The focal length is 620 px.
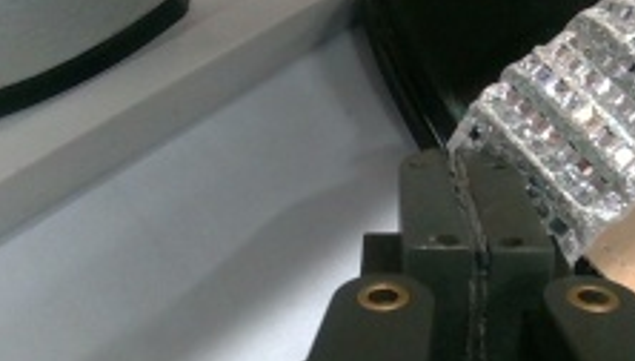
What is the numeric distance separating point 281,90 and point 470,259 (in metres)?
0.065

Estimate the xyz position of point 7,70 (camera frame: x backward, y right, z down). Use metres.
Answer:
(-0.110, -0.049, -0.018)

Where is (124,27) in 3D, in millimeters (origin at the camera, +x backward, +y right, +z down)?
(-117, -33, -27)

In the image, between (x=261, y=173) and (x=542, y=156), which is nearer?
(x=542, y=156)

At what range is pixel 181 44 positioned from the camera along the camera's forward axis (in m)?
0.118

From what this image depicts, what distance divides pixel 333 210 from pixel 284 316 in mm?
21

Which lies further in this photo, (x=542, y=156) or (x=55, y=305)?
(x=55, y=305)

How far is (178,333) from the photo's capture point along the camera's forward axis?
0.343 feet

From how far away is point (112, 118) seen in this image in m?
0.112

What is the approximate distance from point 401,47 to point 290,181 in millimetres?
32

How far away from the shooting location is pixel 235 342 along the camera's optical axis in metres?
0.103

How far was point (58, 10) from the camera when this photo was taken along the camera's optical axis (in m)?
0.107

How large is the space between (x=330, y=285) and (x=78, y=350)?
0.041 meters

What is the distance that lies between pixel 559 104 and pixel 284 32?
5.9 cm

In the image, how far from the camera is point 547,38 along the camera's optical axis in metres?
0.107

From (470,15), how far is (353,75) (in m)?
0.028

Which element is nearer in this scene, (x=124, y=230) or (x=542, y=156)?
(x=542, y=156)

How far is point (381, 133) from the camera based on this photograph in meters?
0.122

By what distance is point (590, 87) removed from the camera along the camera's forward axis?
3.28 inches

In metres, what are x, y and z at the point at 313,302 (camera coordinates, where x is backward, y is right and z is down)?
(-0.106, 0.000, 0.021)

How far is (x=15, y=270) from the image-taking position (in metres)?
0.110
